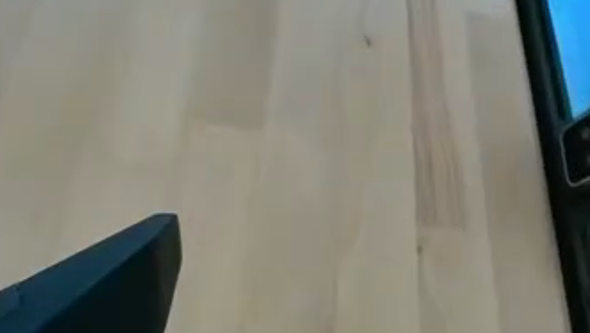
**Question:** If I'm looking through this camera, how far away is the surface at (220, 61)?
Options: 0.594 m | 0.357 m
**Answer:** 0.357 m

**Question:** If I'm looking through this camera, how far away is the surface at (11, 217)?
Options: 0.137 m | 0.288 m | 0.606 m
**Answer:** 0.288 m

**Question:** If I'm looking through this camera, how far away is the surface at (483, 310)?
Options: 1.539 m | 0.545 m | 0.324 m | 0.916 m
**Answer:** 0.324 m

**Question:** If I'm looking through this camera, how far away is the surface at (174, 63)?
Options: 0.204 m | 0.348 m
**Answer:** 0.348 m

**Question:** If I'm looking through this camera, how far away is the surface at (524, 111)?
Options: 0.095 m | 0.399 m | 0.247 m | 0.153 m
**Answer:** 0.399 m

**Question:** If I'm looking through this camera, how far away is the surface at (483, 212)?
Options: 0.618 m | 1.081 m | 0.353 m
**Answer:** 0.353 m

